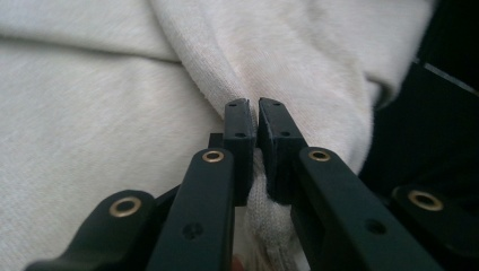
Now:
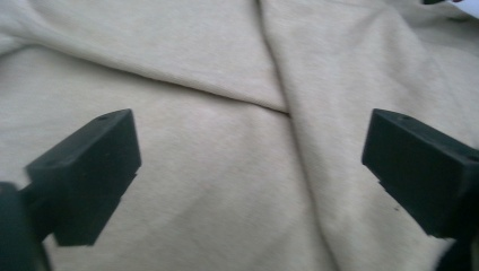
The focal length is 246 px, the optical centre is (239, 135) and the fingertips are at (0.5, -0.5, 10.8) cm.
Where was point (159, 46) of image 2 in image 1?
out of view
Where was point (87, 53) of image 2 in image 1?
out of view
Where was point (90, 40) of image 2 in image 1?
out of view
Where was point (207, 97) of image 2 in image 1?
[81, 53]
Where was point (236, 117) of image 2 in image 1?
[116, 73]
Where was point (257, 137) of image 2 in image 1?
[139, 91]
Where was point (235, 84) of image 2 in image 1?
[111, 34]
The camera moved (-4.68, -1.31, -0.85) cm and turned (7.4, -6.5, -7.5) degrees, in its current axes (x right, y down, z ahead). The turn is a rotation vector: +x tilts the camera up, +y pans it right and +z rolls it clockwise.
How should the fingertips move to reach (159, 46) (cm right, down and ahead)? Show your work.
In image 1: out of view, so can't triangulate
Estimated depth ≈ 18.2 cm
Right of the camera = (x - centre x) · depth / focal length = (159 - 239) · 18.2 / 246 = -5.9 cm
Down from the camera = (y - centre y) · depth / focal length = (46 - 135) · 18.2 / 246 = -6.6 cm
From the fingertips = (right, down, depth) - fingertips = (-5.9, -6.6, 18.2) - (0.5, -0.5, 10.8) = (-6.4, -6.1, 7.4) cm
Would the fingertips close on that exact spot? no
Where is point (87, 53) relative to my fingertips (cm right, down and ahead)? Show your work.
In image 1: out of view, so can't triangulate
Estimated depth ≈ 15.7 cm
Right of the camera = (x - centre x) · depth / focal length = (87 - 239) · 15.7 / 246 = -9.7 cm
Down from the camera = (y - centre y) · depth / focal length = (53 - 135) · 15.7 / 246 = -5.2 cm
From the fingertips = (right, down, depth) - fingertips = (-9.7, -5.2, 15.7) - (0.5, -0.5, 10.8) = (-10.2, -4.7, 4.9) cm
Would the fingertips close on that exact spot? no
